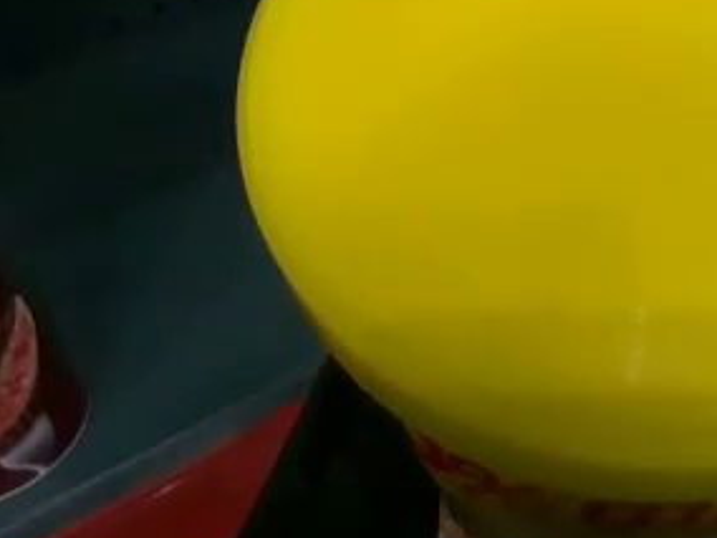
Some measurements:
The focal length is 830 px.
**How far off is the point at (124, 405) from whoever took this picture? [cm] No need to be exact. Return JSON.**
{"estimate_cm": 32}

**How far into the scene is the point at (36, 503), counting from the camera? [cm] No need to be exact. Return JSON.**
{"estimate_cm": 30}

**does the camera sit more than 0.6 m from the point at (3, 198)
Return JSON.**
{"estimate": false}

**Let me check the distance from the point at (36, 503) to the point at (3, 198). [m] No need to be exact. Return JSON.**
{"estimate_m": 0.17}

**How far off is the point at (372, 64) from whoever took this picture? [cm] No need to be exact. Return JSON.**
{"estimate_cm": 6}

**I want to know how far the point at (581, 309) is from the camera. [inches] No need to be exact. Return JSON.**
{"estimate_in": 2}

